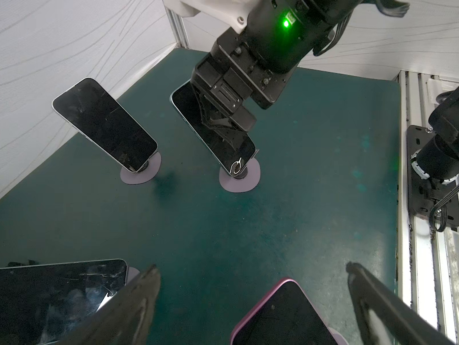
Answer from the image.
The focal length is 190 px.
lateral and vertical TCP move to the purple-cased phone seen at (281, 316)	2.5 cm right / 8.7 cm down
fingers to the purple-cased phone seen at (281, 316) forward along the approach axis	2.8 cm
